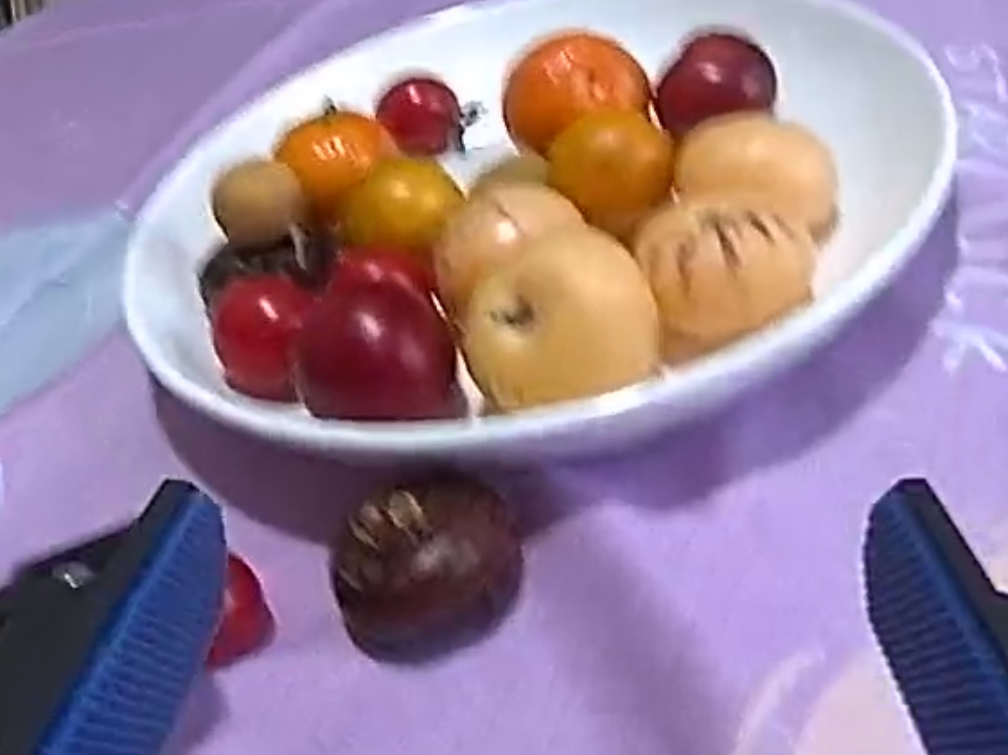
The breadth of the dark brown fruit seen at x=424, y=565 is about 4.1cm.
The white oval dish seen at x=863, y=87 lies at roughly 34.3cm from the camera.
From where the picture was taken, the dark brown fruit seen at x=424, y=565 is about 21.9cm away.
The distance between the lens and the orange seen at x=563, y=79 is 34.0cm.
